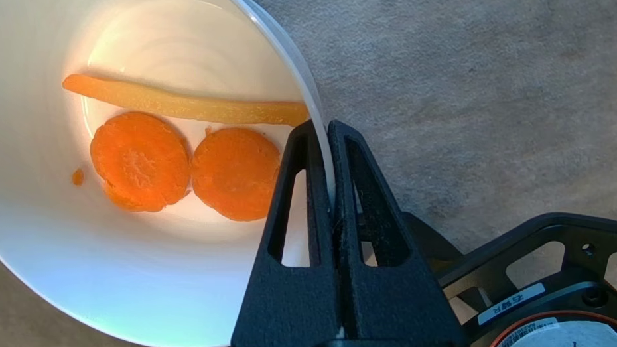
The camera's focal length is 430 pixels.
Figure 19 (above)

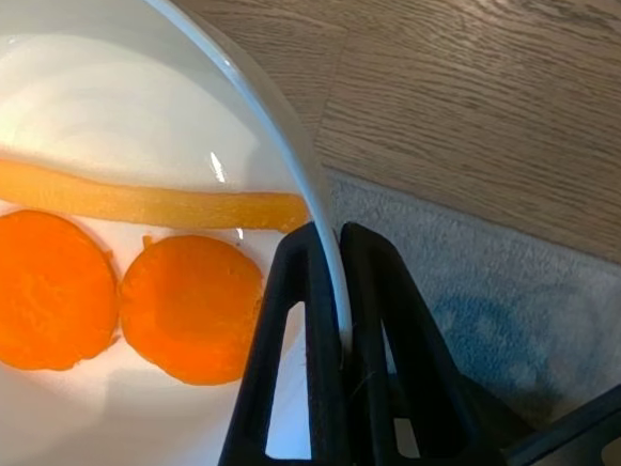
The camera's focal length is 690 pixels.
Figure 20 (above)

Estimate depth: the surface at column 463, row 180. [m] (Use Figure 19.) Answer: 0.763
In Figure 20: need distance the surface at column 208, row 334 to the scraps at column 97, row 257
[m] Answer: 0.028
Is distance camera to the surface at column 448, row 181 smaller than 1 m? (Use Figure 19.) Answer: yep
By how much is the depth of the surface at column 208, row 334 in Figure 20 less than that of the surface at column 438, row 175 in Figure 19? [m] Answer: 0.628
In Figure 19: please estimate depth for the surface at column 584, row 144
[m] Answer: 0.712
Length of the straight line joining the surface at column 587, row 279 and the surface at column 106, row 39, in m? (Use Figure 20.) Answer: 0.685
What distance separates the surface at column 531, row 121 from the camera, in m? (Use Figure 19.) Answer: 0.712
